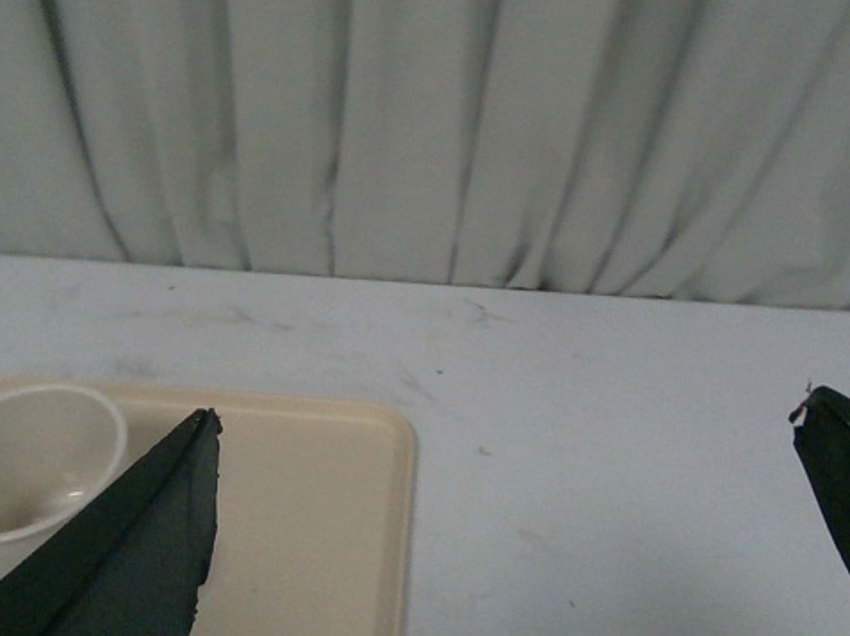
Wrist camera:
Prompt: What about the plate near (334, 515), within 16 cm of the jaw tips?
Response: No.

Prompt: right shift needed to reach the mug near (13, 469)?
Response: No.

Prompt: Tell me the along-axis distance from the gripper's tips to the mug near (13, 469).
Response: 7.9 in.

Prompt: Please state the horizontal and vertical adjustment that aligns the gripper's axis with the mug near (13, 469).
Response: 9.2 in left, 9.0 in down.

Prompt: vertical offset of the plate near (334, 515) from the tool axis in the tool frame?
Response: 10.7 in down.

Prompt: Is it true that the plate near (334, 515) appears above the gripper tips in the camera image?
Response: No.

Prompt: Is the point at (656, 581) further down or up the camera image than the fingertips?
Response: Down.

